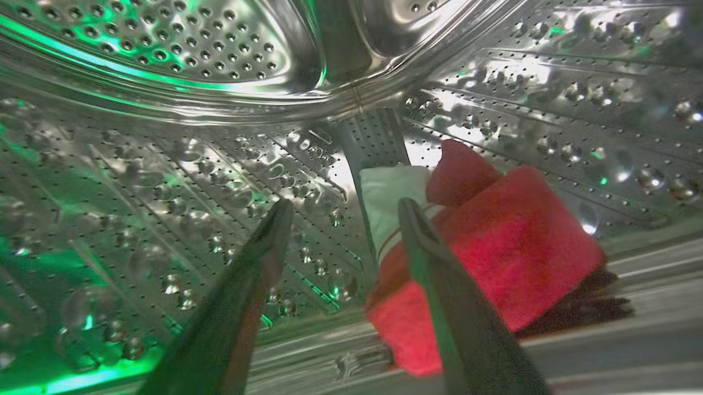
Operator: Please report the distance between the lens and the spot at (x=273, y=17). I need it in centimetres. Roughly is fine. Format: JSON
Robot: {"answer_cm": 25}
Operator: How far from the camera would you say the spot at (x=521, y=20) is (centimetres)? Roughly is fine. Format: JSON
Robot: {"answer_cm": 25}
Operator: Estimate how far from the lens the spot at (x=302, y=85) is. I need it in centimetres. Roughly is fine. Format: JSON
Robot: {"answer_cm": 31}
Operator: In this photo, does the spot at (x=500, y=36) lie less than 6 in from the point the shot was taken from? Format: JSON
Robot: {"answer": false}
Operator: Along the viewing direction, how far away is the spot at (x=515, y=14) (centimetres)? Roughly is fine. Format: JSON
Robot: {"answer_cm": 25}
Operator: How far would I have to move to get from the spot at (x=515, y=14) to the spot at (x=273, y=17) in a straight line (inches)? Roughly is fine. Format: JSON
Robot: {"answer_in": 9}
